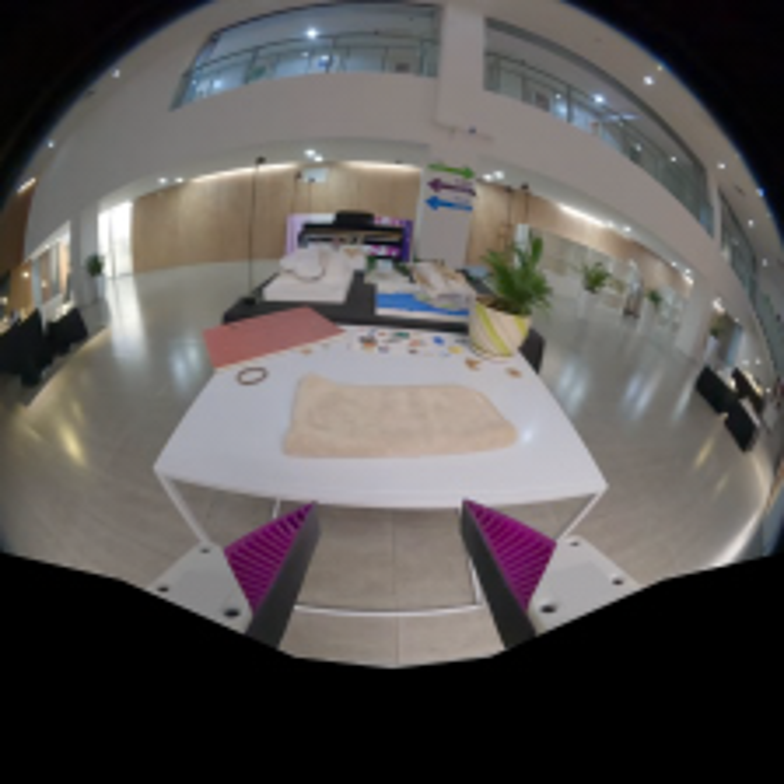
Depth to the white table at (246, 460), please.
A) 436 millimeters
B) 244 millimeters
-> A) 436 millimeters
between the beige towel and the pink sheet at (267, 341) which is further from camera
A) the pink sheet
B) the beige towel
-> A) the pink sheet
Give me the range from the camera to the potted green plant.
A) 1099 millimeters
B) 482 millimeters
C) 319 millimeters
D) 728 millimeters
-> D) 728 millimeters
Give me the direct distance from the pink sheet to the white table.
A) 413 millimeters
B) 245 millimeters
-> A) 413 millimeters
